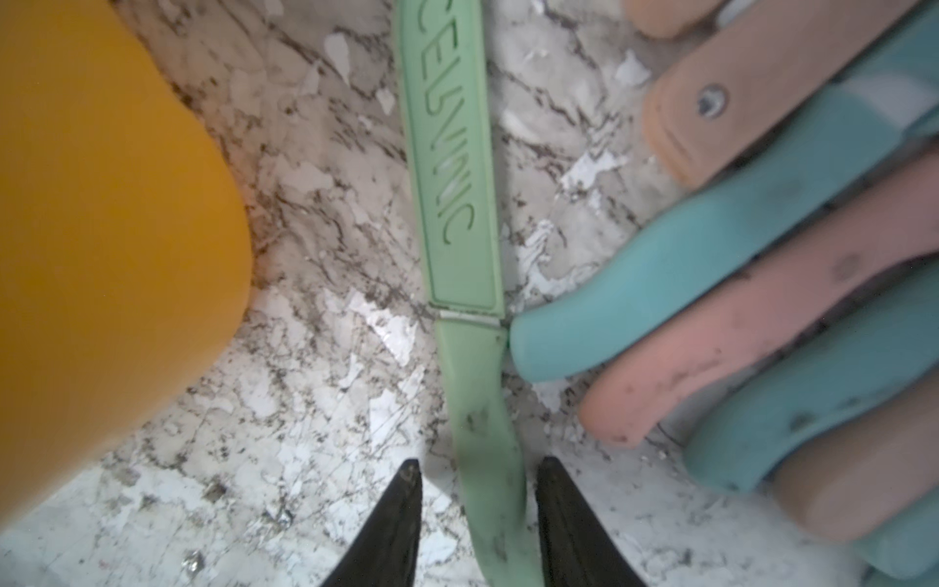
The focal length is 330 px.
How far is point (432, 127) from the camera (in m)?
0.07
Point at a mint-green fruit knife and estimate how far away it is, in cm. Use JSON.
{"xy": [438, 27], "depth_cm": 6.7}
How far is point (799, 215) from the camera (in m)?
0.07
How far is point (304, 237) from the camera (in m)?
0.09
